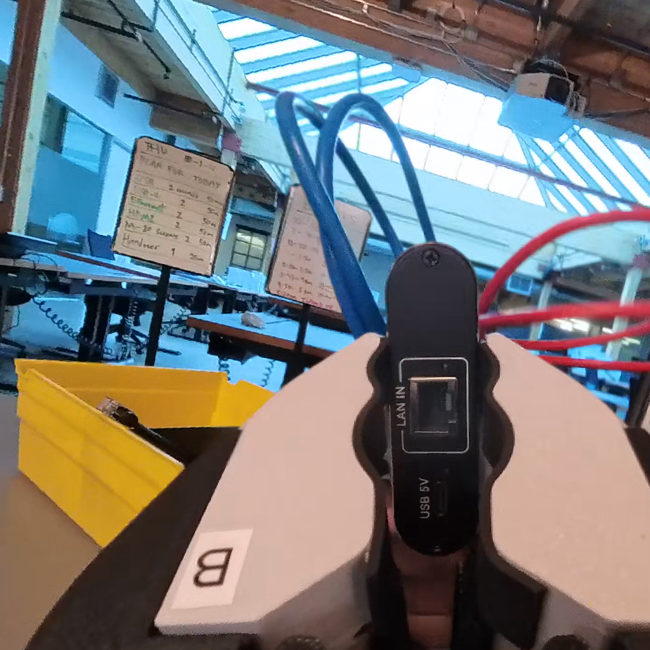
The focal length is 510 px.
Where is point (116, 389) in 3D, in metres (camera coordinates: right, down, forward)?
(-0.203, 0.072, 0.581)

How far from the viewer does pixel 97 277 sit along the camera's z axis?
135.24 inches

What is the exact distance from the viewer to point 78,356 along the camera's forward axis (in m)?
4.429

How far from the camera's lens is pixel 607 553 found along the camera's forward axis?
6.1 centimetres

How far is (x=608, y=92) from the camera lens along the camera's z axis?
3973mm

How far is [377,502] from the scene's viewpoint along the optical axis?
7.6 cm

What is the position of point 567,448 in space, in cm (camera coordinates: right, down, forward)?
(4.2, 2.1, 8.0)

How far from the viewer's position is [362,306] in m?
0.158

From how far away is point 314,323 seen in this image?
2950 millimetres

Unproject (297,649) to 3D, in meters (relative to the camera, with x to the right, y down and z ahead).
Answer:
(-0.003, 0.038, 0.058)

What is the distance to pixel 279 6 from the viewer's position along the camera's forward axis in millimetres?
4240

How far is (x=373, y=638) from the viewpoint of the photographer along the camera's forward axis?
0.131m
